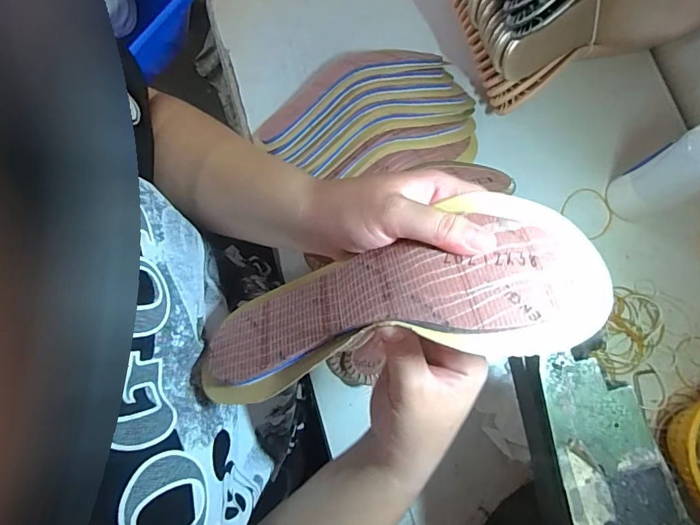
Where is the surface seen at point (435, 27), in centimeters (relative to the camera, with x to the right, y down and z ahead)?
(11.3, -30.9, 59.7)

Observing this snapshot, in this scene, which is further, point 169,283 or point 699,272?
point 699,272

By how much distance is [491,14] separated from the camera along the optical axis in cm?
45.2

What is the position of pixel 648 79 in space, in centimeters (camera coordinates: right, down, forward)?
(37.5, -23.0, 56.2)

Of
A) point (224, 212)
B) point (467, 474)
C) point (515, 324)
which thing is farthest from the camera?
point (467, 474)

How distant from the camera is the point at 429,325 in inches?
9.53

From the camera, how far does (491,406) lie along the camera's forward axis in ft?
1.569

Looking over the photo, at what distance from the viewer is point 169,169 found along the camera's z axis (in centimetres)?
35.2

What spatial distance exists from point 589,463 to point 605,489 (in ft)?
0.060

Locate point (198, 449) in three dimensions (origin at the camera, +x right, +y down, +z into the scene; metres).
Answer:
(-0.087, 0.107, 0.263)

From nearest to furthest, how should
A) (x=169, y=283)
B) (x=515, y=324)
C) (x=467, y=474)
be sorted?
1. (x=515, y=324)
2. (x=169, y=283)
3. (x=467, y=474)

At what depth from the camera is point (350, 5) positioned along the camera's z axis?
0.597 meters

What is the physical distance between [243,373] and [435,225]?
0.145 metres

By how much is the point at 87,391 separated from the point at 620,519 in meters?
0.350

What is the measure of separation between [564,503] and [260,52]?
0.573 metres

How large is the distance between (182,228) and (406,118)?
28.8 centimetres

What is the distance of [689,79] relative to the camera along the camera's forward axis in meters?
0.528

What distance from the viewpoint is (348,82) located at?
0.514 metres

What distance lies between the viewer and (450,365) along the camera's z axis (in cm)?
28.2

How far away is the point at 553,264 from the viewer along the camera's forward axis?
25.9 centimetres

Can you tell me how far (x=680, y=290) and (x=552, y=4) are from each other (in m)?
0.345

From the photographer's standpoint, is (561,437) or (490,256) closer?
(490,256)

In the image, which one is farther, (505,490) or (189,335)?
(505,490)
